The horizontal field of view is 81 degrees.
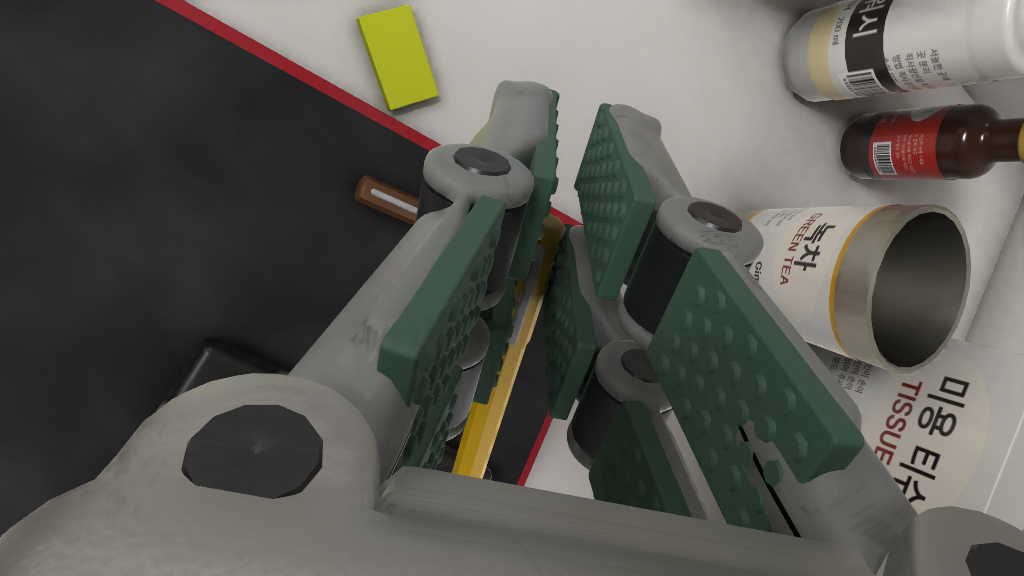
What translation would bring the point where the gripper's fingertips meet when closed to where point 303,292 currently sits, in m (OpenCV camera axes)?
(-0.091, 0.013, 0.112)

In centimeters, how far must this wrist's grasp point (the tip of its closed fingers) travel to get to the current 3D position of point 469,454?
8.4

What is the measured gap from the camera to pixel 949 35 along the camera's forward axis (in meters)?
0.262

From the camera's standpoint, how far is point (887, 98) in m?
0.389

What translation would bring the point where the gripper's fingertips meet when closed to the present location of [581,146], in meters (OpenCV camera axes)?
(0.025, -0.057, 0.163)

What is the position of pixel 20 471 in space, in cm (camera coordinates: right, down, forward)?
(-16.9, 6.3, 20.8)

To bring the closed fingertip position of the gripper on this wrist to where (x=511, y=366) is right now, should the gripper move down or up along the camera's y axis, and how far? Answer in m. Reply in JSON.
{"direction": "down", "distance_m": 0.032}

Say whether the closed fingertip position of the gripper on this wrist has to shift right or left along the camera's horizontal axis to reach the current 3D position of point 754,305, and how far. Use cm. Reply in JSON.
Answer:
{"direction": "right", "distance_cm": 2.1}

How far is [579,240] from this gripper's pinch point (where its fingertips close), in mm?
12

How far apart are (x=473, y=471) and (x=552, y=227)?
87 millimetres

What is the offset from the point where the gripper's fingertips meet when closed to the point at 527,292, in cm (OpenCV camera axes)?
(-0.4, 1.3, 1.6)

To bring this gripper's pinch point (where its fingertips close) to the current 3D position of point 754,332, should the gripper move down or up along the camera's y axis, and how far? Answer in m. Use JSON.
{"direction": "down", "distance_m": 0.016}

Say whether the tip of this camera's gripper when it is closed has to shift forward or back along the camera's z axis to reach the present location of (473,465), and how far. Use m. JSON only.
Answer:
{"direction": "forward", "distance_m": 0.055}

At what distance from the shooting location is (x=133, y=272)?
8.39 inches

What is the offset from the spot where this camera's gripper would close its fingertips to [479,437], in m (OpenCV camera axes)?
(-0.018, 0.055, 0.048)

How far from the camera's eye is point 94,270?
20.8cm

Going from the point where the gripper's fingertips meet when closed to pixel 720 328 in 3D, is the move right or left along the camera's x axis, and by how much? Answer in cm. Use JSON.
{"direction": "right", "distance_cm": 1.7}

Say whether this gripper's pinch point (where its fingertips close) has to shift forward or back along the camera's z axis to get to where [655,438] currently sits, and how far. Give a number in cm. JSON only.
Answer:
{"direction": "back", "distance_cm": 3.5}
